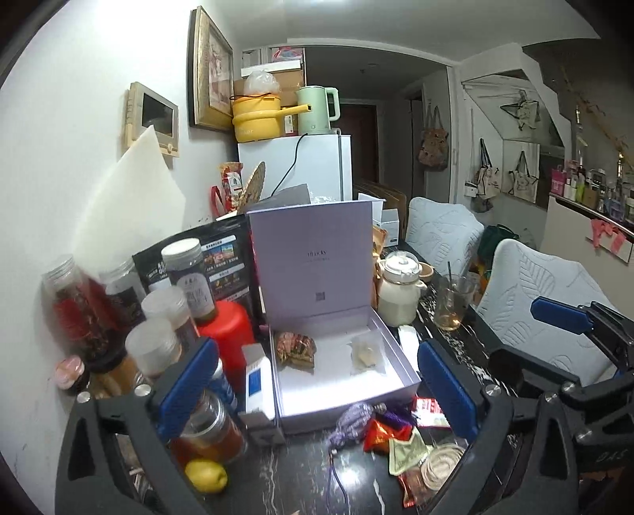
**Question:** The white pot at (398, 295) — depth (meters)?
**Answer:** Estimated at 0.477 m.

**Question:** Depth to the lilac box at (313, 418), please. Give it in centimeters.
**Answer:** Estimated at 30.3 cm.

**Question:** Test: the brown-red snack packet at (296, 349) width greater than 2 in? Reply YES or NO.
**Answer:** YES

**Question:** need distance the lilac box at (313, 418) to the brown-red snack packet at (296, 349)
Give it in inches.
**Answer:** It comes to 6.0 in.

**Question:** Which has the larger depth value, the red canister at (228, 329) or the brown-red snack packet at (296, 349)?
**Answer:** The brown-red snack packet lies farther out.

